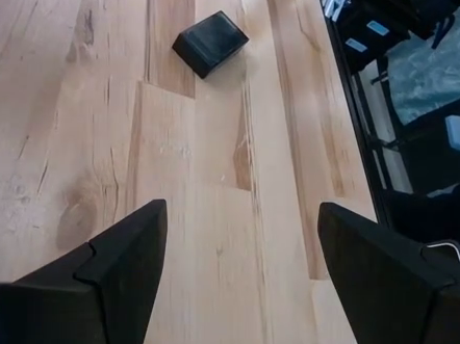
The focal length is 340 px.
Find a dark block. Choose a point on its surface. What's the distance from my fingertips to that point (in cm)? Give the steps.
Where the fingertips would meet: at (244, 221), depth ≈ 11.0 cm
Dark block: at (213, 40), depth ≈ 25.9 cm
Forward = object depth − fingertip depth = 25.9 − 11.0 = 14.9 cm
Right of the fingertips ≈ -0.9 cm
Down from the fingertips ≈ -11.3 cm
Total distance = √(forward² + right² + down²) = √(14.9² + (-0.9)² + (-11.3)²) = 18.7 cm
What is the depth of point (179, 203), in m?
0.20
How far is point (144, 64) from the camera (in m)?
0.23
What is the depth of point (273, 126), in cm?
27.8
